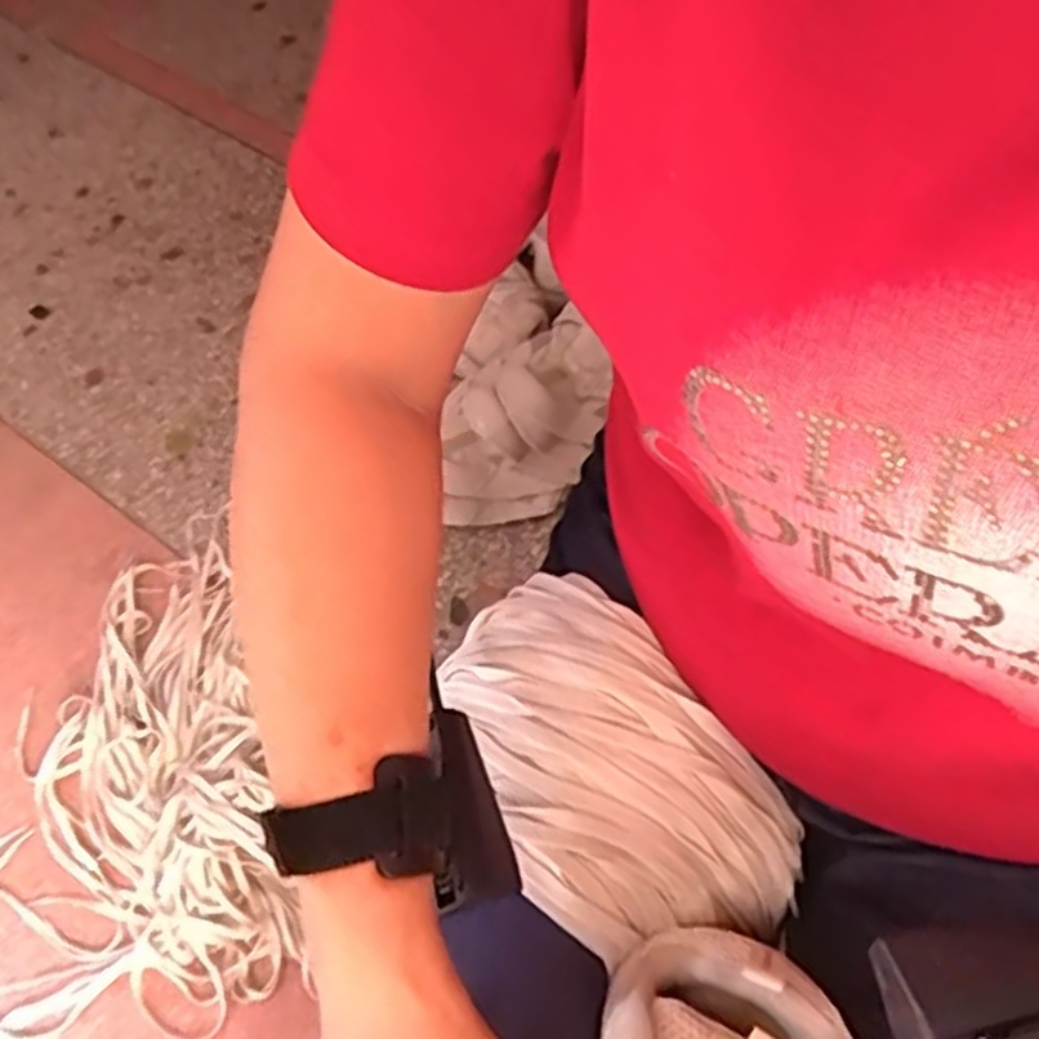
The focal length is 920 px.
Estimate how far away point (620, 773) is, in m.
0.374
